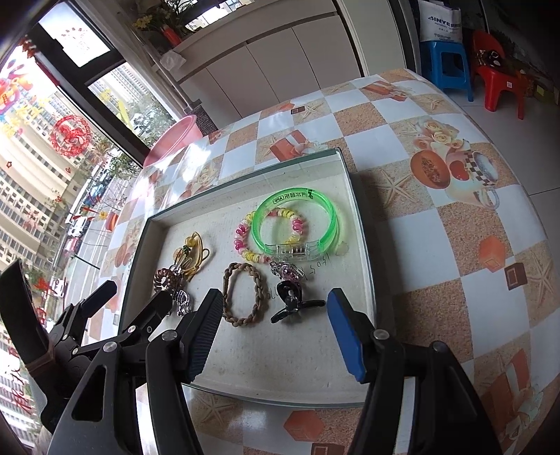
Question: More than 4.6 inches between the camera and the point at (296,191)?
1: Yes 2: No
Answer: 1

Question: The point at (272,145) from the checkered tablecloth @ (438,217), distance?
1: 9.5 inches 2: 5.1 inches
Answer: 1

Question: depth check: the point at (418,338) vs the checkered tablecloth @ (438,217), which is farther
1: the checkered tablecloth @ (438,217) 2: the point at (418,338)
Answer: 1

